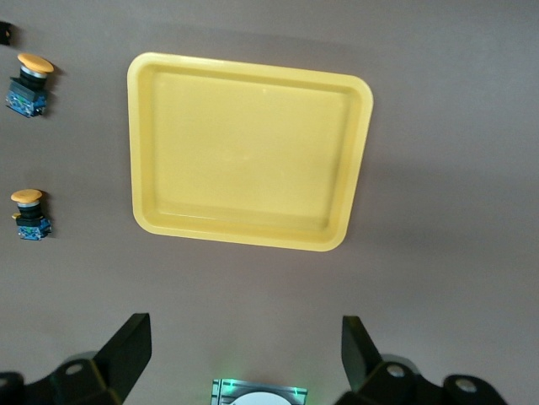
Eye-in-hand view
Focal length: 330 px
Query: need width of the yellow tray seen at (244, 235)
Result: Roughly 33.5 centimeters
